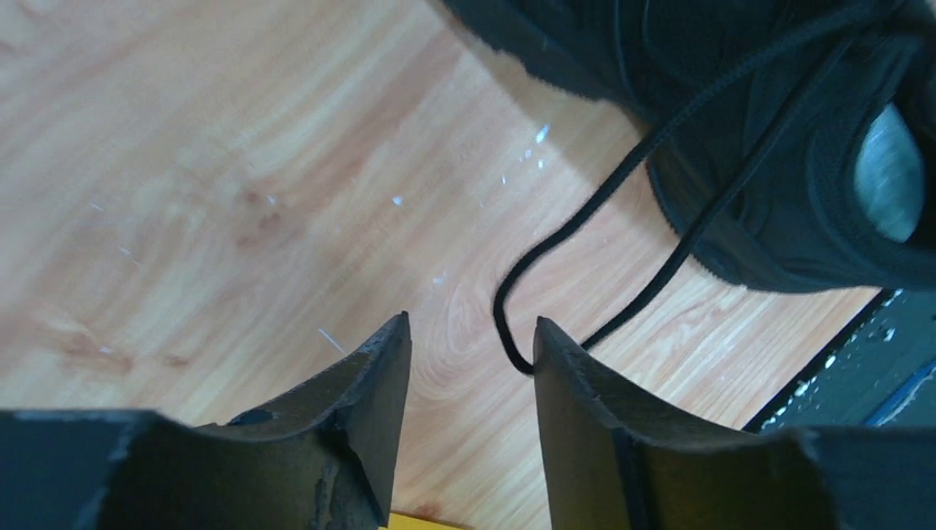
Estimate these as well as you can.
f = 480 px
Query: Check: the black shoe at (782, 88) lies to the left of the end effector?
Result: No
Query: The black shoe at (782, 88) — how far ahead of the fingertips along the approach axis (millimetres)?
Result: 37
